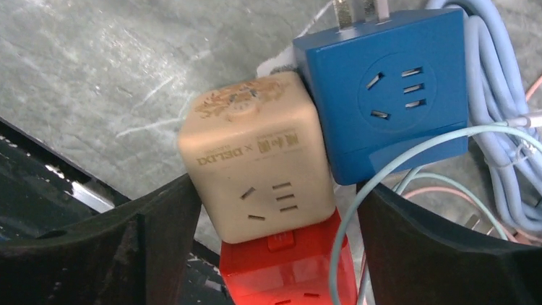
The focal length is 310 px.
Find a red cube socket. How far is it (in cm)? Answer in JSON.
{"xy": [274, 267], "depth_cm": 13.5}
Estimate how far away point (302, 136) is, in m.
0.12
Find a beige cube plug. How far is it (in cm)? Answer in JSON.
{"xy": [251, 144], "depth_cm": 11.5}
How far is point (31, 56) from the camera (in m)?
0.16
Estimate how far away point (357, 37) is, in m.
0.11
